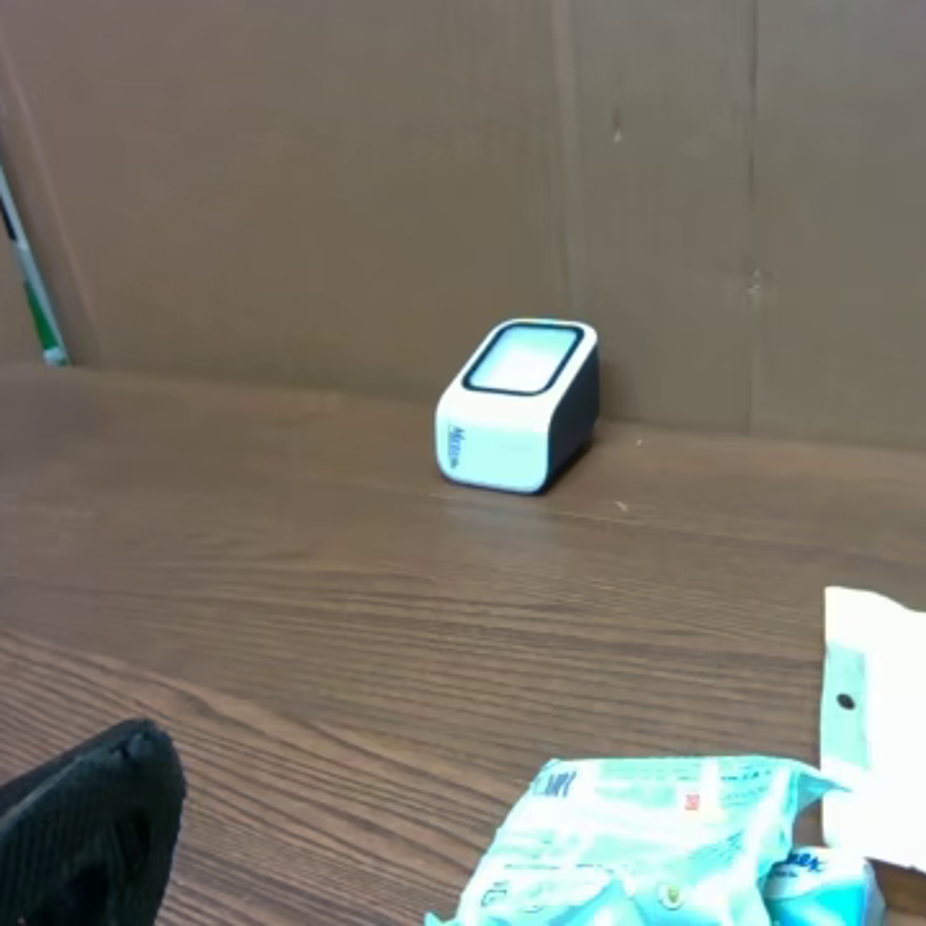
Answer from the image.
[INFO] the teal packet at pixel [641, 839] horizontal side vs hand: Right
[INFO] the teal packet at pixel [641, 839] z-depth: 261 mm
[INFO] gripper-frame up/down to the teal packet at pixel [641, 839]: 145 mm down
